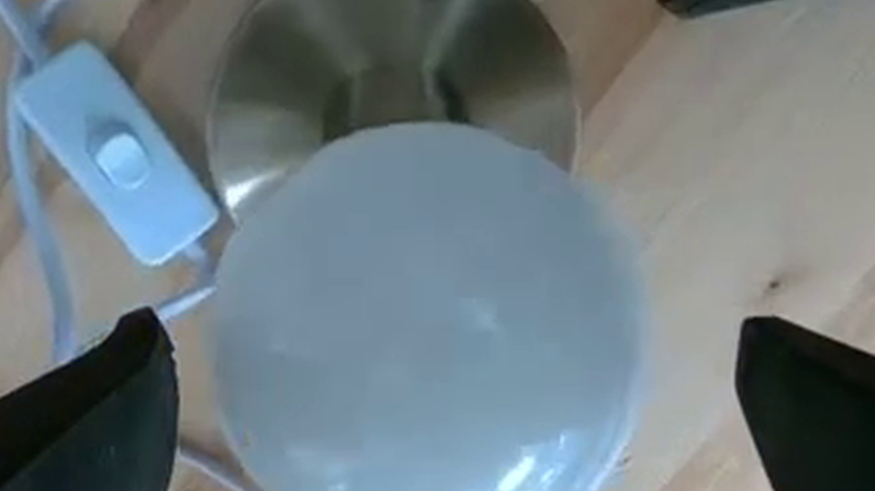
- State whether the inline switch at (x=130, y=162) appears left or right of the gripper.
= left
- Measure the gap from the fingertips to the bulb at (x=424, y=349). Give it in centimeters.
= 1.2
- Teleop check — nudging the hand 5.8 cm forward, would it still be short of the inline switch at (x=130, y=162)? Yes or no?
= Yes
